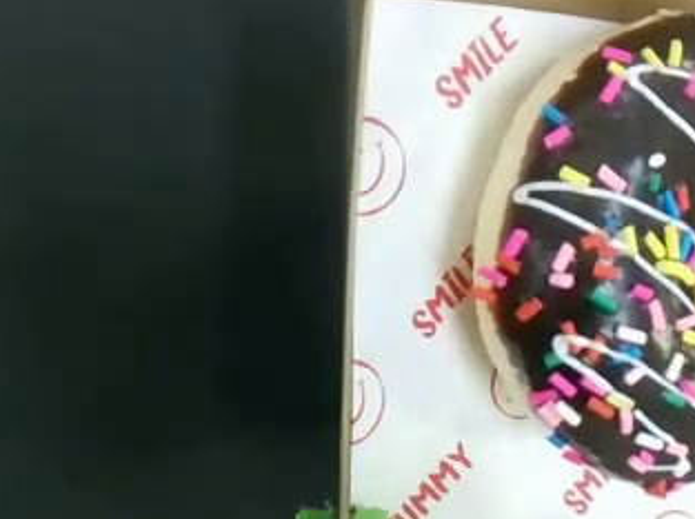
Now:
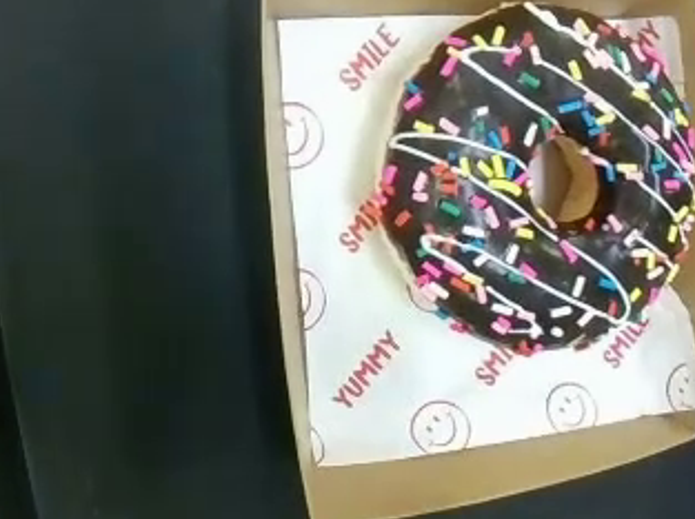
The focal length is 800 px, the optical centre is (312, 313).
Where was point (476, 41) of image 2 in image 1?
moved
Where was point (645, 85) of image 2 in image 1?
moved
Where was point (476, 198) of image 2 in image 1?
moved
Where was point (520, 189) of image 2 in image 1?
moved
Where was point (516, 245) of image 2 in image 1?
moved
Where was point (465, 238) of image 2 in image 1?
moved
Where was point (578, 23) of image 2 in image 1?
moved
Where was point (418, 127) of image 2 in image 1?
moved
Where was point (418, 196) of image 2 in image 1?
moved
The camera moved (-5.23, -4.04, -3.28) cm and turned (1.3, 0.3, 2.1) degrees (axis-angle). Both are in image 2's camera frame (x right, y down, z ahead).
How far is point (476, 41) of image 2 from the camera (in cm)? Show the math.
Match in image 1: it moved, so can't triangulate
Estimated depth ≈ 18.8 cm
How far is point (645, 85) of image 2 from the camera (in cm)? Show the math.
Match in image 1: it moved, so can't triangulate
Estimated depth ≈ 19.4 cm
